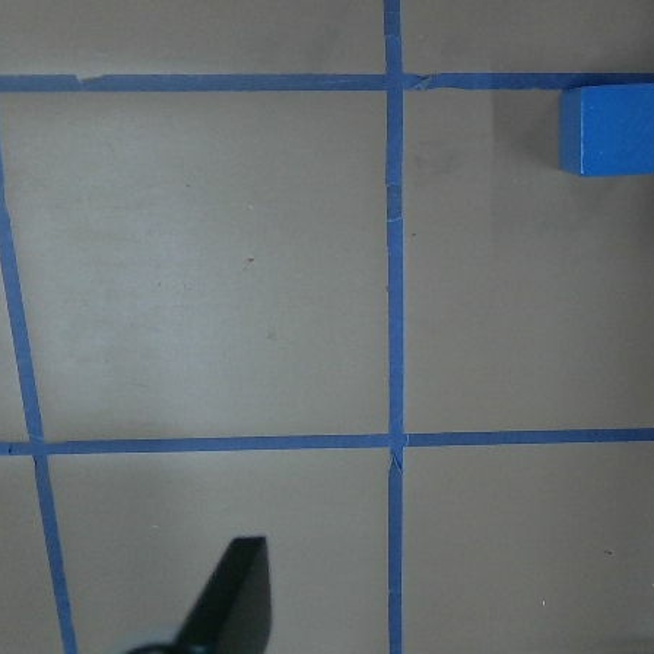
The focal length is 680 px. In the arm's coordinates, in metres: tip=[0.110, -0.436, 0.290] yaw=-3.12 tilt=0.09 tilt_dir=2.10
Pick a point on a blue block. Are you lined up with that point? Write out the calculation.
Blue block: at (613, 124)
Going straight down, the gripper lands at: (419, 306)
Offset right in the image: about 0.109 m
Offset up in the image: about 0.112 m
Image right, in the arm's axes = (cos(yaw), sin(yaw)) = (cos(-3.12), sin(-3.12)) = (-1.000, -0.022)
Image up, in the arm's axes = (-sin(yaw), cos(yaw)) = (0.022, -1.000)
Move = offset right * image right + offset up * image up = 0.109 * (-1.000, -0.022) + 0.112 * (0.022, -1.000) = (-0.107, -0.114) m
Target = tip + move = (0.110, -0.436) + (-0.107, -0.114) = (0.003, -0.550) m
Distance to move = sqrt((-0.107)^2 + (-0.114)^2) = 0.156 m
Lined up (within 0.02 m)? 0.156 >= 0.02, so no
